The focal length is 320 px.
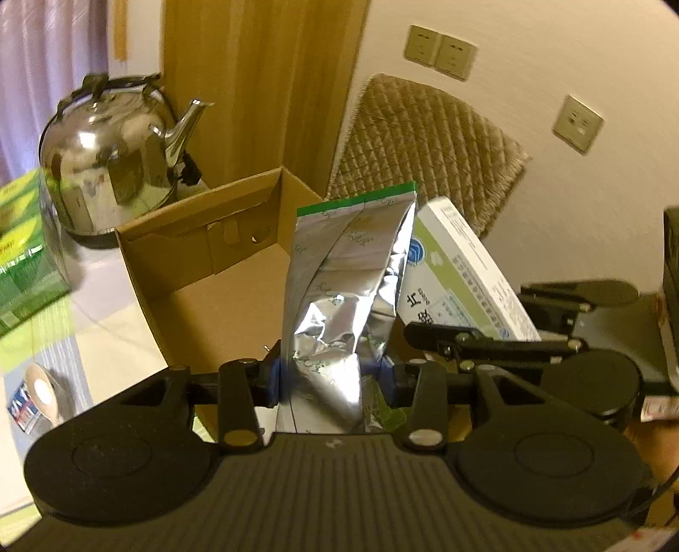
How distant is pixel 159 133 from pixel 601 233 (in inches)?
31.91

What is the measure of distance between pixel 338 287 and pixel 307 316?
0.054ft

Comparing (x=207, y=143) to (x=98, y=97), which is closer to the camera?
(x=98, y=97)

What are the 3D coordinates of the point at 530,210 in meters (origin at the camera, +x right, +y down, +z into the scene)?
(0.422, -0.128, 0.579)

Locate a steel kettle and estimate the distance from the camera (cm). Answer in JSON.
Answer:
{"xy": [110, 157], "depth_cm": 33.5}

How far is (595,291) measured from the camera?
5.80 inches

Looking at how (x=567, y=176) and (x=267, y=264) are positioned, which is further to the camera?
(x=567, y=176)

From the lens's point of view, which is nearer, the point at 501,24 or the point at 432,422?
the point at 432,422

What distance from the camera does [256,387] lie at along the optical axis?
0.098 metres

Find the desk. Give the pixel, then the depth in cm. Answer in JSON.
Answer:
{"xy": [106, 314], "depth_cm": 33.0}

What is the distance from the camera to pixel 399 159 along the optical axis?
0.694 m

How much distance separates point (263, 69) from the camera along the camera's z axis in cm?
55.8

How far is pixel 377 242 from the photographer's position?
0.432ft

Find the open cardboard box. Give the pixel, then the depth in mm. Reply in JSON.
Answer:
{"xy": [204, 263], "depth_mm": 380}

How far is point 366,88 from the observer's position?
667 mm

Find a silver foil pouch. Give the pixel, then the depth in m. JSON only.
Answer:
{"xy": [348, 280], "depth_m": 0.125}

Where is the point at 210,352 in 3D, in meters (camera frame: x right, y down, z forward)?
(-0.140, 0.093, 0.333)

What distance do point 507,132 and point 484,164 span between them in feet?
0.328

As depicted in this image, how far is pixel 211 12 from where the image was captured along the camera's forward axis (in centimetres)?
38.7

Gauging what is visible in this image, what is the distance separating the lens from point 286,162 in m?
0.805

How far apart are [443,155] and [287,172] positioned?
40.0 centimetres
